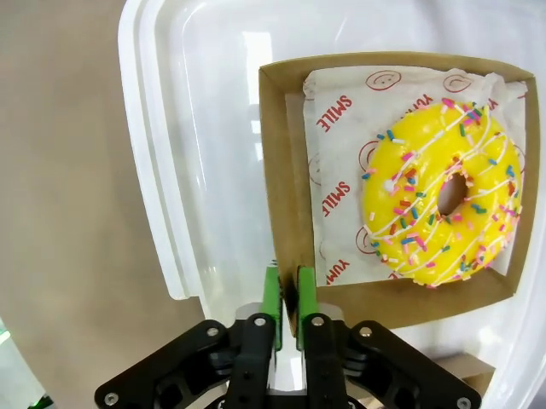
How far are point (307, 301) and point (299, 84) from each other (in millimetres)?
96

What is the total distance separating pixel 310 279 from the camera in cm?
12.9

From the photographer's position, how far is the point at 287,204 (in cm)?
14.2

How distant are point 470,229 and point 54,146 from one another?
0.25 m

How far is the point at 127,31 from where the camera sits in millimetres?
115

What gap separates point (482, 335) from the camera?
0.631ft

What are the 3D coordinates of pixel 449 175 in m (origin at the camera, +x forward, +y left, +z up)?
(0.124, -0.077, 0.016)

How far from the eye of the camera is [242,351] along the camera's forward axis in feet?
0.29

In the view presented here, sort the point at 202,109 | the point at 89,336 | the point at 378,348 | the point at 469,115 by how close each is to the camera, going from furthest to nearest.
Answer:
the point at 89,336, the point at 202,109, the point at 469,115, the point at 378,348

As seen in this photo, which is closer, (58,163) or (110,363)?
(58,163)

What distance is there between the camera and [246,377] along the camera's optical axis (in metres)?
0.08

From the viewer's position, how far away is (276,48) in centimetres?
14.1

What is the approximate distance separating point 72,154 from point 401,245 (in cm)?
19.4

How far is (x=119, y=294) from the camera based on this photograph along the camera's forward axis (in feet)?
0.62

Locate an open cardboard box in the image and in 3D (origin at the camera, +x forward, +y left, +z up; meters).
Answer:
(281, 170), at (0.137, -0.002, 0.018)

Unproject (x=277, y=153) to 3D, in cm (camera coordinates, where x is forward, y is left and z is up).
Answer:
(13.5, 0.0, 2.5)

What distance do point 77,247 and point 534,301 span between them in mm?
353

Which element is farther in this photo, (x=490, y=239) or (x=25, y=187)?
(x=25, y=187)
